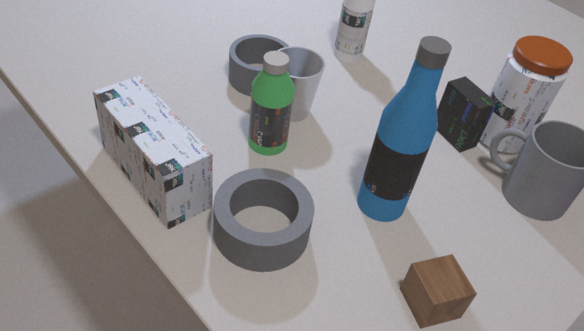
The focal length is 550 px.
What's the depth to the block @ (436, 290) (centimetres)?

It's roughly 54.2 cm from the lens.

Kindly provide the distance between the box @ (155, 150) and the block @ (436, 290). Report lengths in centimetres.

Estimated: 32.2 cm.

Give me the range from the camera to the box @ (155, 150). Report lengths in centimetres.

Maybe 57.6 cm.

